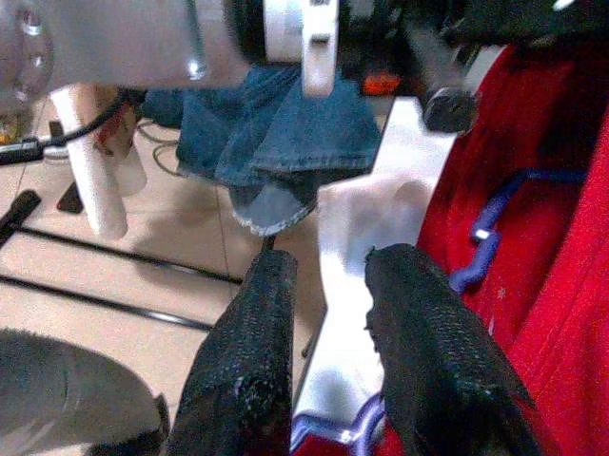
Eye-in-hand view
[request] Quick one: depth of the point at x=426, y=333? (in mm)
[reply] 65
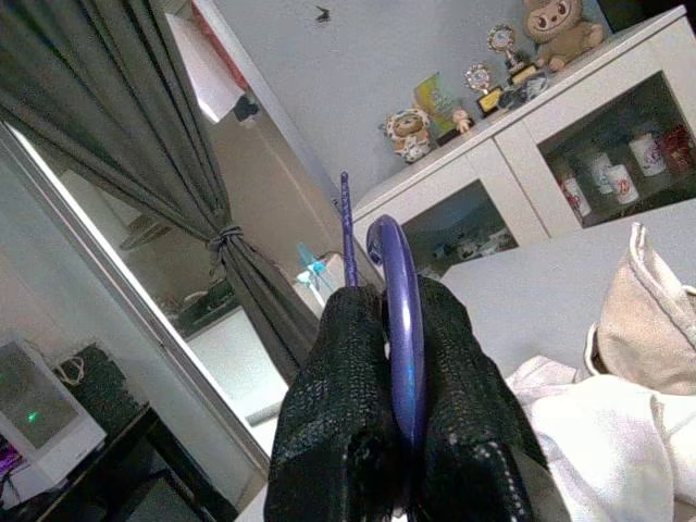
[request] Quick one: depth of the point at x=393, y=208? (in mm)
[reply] 1012
